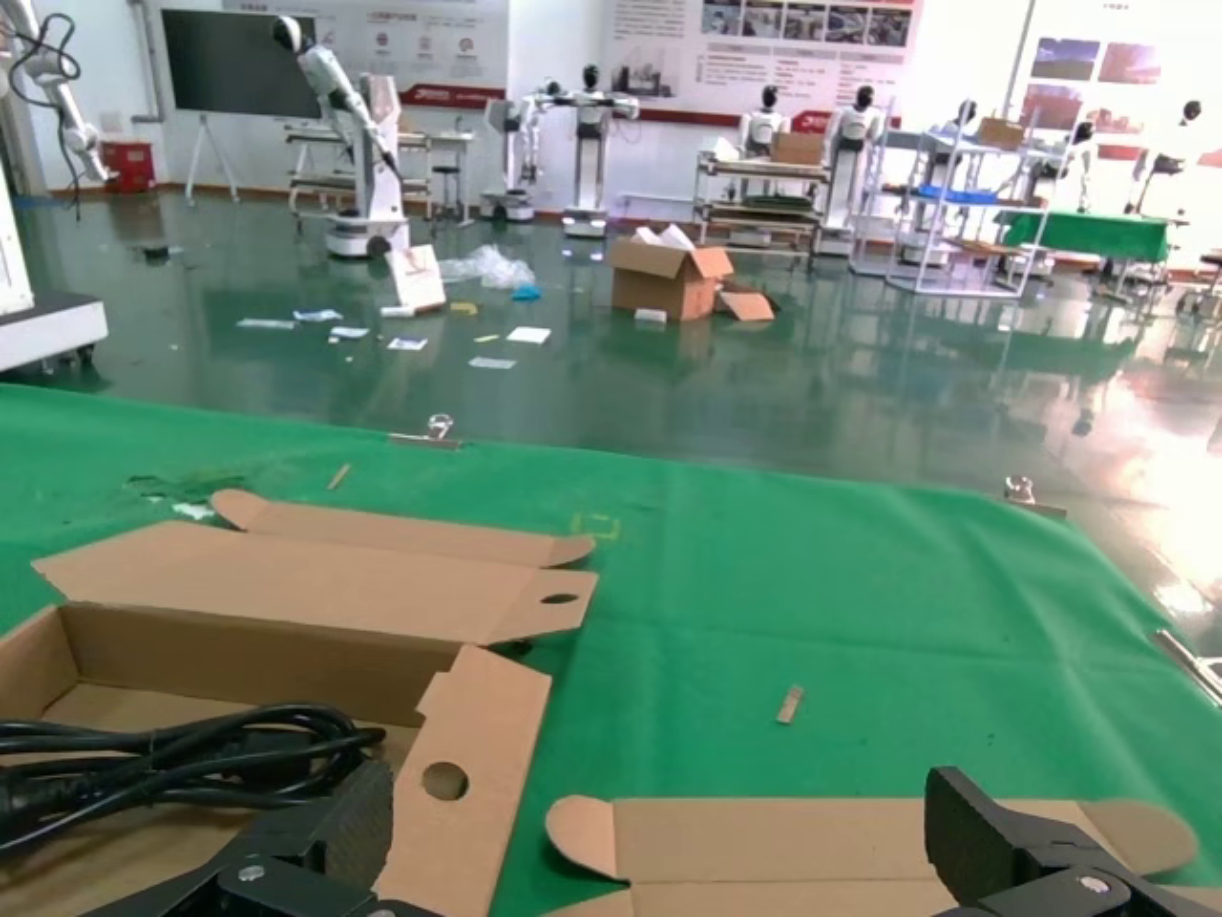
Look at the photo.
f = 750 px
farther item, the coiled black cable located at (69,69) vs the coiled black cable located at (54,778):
The coiled black cable located at (69,69)
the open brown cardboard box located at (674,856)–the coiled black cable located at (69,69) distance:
348.8 centimeters
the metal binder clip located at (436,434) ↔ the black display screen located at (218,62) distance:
660.1 centimeters
